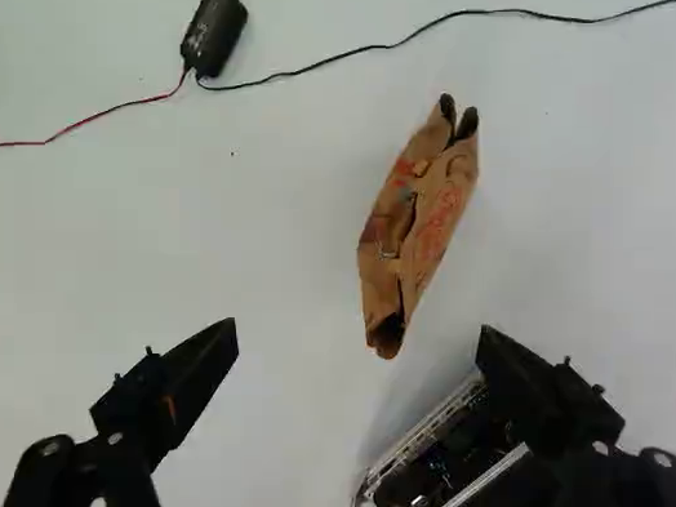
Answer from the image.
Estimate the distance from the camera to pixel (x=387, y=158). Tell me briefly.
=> 746 mm.
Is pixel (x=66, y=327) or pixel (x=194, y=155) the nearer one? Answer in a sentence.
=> It looks like pixel (x=194, y=155) is nearer.
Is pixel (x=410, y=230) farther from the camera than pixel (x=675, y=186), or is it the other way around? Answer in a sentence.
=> It's pixel (x=675, y=186).
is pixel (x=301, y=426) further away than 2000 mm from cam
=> Nope
